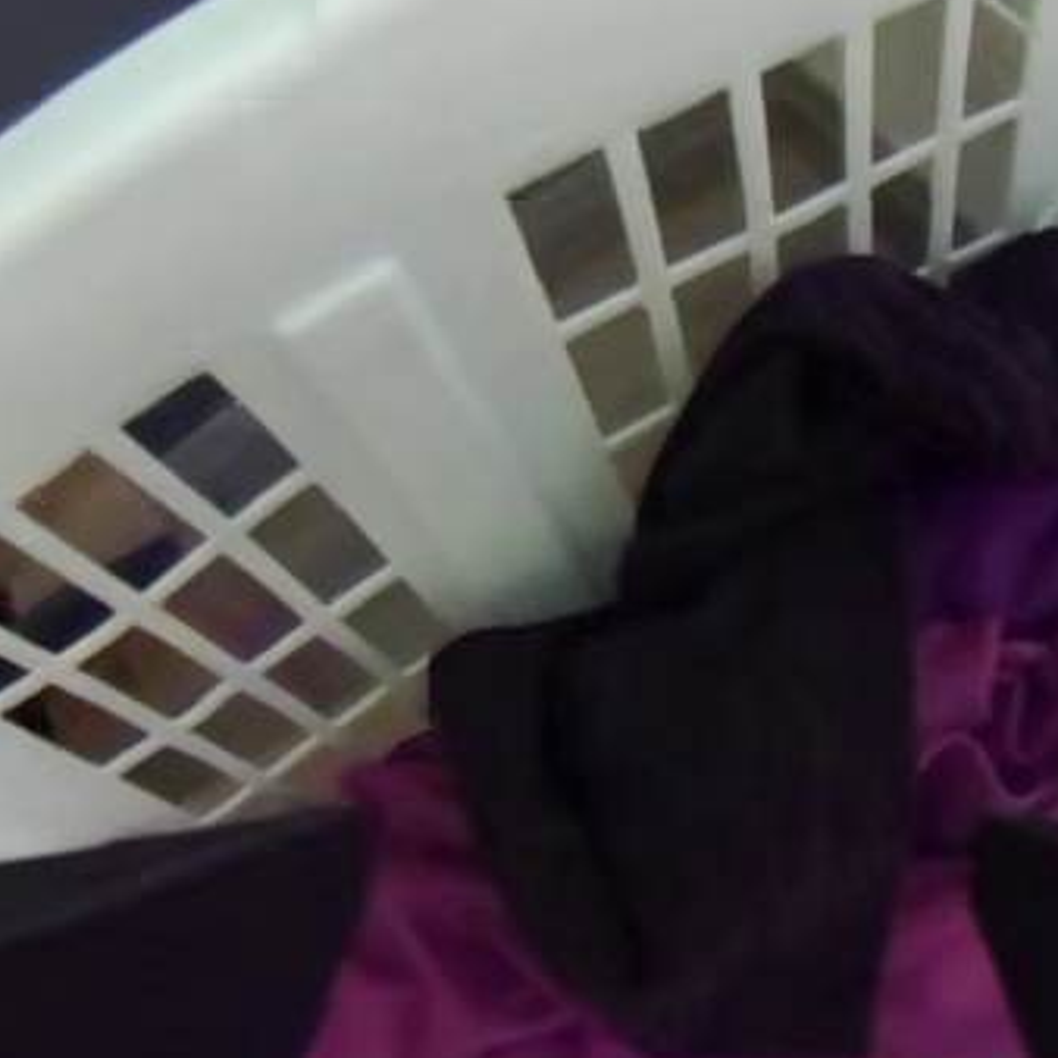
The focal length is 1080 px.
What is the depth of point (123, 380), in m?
0.130
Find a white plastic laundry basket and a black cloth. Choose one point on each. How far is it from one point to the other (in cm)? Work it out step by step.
White plastic laundry basket: at (195, 424), depth ≈ 15.0 cm
Black cloth: at (674, 730), depth ≈ 17.5 cm
Gap across the image ≈ 8.6 cm
Depth gap = 17.5 - 15.0 = 2.5 cm
Total distance = √(gap across the image² + depth gap²) = √(8.6² + 2.5²) = 9.0 cm
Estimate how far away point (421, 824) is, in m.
0.188
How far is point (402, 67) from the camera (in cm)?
11.7
